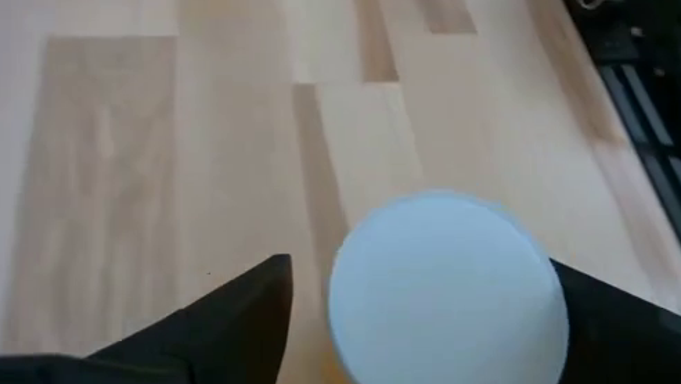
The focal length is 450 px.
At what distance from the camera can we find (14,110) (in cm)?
16.9

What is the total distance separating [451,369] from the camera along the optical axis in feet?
0.282

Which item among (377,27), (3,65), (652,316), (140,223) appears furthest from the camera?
(377,27)

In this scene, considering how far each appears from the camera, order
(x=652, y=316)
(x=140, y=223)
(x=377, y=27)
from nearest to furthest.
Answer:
1. (x=652, y=316)
2. (x=140, y=223)
3. (x=377, y=27)

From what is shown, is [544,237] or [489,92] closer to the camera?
[544,237]

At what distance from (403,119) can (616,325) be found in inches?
5.33

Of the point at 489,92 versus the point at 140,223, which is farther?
the point at 489,92

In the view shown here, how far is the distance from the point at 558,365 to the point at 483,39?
17.4 centimetres

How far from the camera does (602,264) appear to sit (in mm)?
172

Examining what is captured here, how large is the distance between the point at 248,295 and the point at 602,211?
163mm

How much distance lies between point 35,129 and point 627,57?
10.66 inches

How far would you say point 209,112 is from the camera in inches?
7.06

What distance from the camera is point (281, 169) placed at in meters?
0.172

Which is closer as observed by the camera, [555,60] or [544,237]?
[544,237]

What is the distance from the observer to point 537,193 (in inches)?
7.17

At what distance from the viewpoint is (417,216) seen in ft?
0.312

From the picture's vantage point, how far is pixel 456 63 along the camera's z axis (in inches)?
8.19

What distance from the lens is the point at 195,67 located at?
188 millimetres

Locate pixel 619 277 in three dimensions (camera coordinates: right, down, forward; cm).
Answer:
(11.1, 3.4, 17.0)

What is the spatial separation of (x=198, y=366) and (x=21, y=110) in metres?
0.154

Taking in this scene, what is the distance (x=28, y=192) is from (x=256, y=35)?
106 millimetres

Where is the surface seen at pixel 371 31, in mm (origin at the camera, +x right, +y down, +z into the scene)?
(15, -75, 210)

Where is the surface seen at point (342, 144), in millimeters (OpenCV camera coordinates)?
(1, -19, 181)
